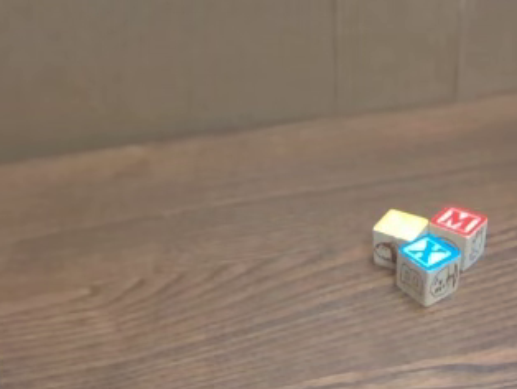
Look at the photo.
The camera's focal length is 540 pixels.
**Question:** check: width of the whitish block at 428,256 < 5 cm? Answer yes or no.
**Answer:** Yes

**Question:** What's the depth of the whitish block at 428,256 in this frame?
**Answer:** About 34.4 cm

